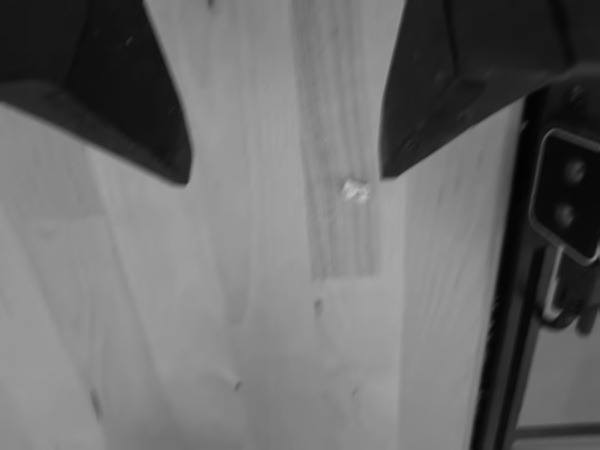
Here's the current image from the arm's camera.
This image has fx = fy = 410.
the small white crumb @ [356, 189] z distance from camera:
7.3 in
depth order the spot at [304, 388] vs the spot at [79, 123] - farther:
the spot at [304, 388]
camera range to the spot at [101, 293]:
8.6 in
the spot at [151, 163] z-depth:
3.7 in
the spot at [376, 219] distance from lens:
7.6 in
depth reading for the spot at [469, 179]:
7.2 in
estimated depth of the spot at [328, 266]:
8.1 in
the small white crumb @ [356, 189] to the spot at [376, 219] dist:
0.8 in
